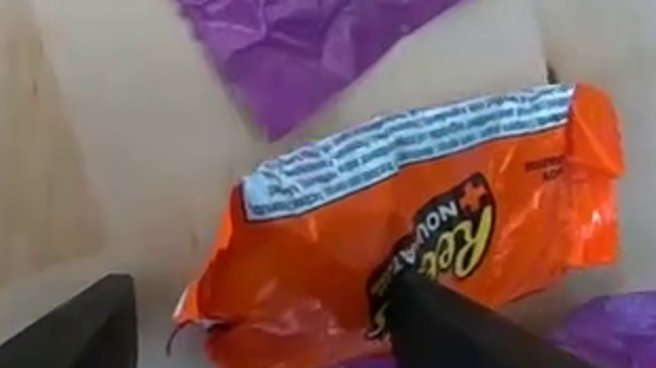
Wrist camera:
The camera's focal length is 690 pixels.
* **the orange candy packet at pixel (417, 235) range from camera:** 11.1 cm
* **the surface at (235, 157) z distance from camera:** 11.4 cm
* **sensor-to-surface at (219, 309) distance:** 9.8 cm
